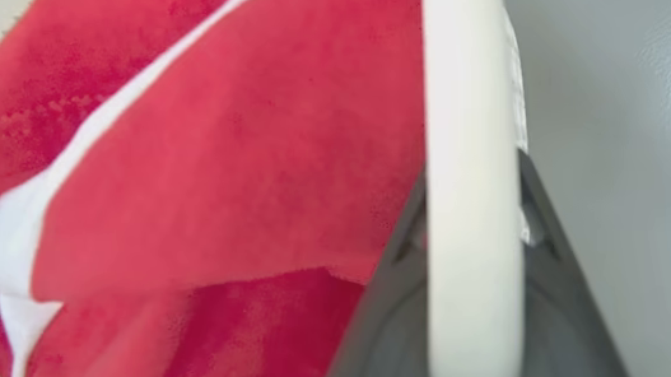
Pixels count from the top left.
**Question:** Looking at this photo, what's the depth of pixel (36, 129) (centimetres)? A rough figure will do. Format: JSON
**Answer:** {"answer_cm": 17}

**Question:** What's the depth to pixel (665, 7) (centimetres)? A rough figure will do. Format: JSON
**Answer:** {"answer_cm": 33}

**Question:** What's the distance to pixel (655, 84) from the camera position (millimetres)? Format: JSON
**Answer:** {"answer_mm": 337}

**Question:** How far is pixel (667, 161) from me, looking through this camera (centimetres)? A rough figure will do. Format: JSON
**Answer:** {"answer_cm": 34}

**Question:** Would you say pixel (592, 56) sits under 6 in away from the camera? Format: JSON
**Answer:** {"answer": false}

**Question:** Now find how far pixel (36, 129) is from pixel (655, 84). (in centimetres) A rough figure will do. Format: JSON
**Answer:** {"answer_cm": 31}

